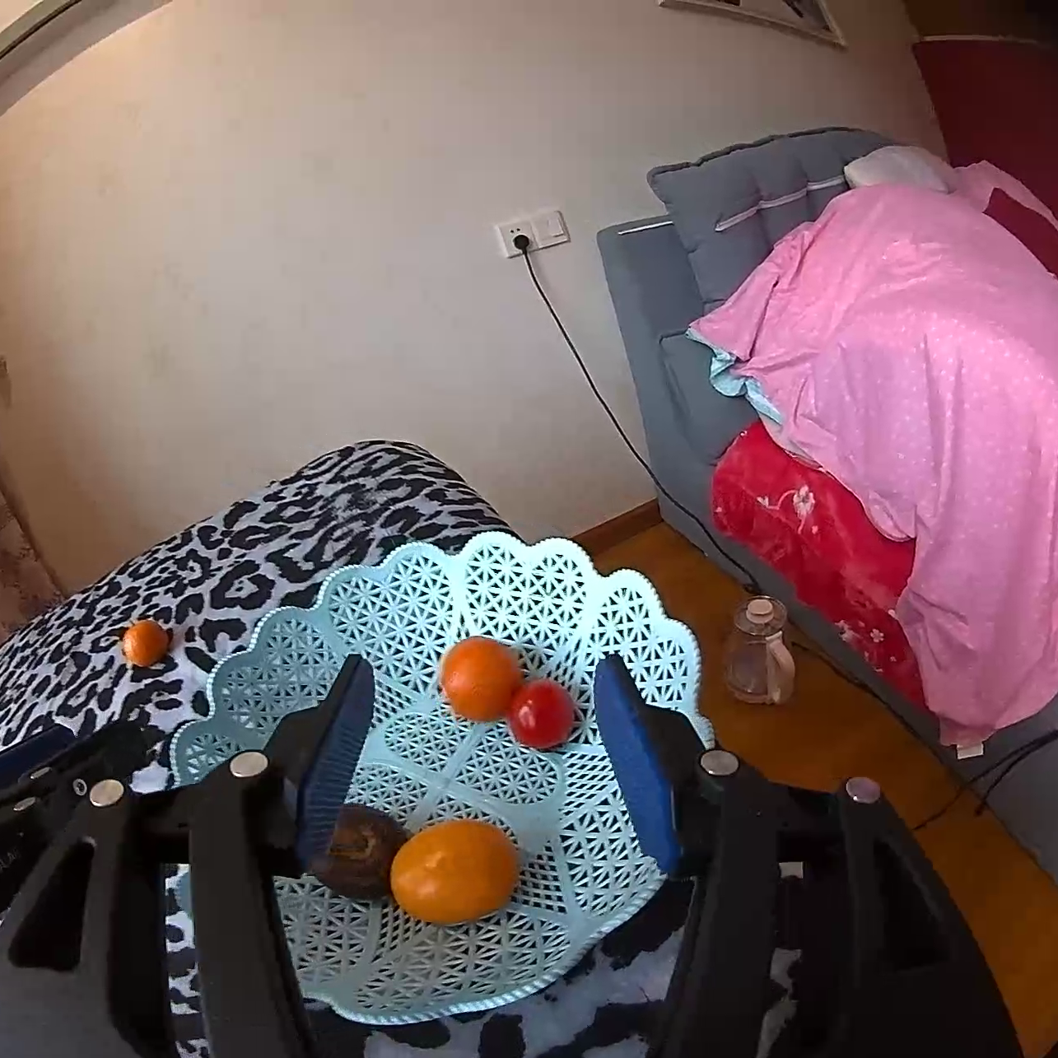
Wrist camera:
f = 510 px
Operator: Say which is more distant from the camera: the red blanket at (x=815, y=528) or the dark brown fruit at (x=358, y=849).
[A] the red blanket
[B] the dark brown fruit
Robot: A
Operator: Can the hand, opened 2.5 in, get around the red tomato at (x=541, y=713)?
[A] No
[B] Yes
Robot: B
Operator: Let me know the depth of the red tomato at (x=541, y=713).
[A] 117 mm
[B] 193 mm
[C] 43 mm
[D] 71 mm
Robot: B
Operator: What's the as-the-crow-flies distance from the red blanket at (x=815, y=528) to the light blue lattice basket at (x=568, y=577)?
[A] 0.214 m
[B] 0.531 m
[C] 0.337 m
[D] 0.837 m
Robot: D
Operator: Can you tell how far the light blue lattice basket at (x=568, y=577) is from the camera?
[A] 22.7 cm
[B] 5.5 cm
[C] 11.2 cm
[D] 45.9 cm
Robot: A
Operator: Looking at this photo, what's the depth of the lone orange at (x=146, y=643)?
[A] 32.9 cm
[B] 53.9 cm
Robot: A
